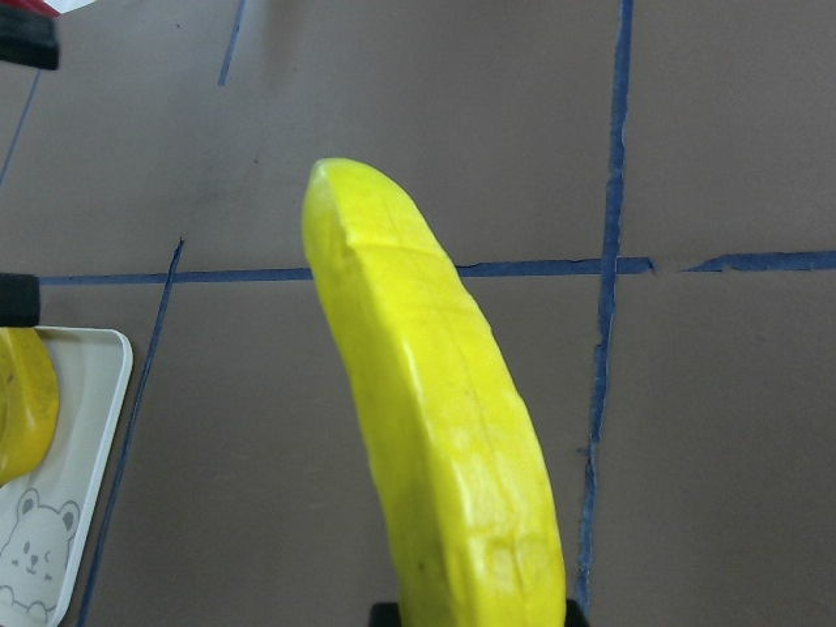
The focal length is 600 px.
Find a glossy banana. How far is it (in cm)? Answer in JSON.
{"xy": [460, 476], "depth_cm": 11.5}
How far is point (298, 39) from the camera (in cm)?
57.2
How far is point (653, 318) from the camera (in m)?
0.342
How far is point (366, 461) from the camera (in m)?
0.406
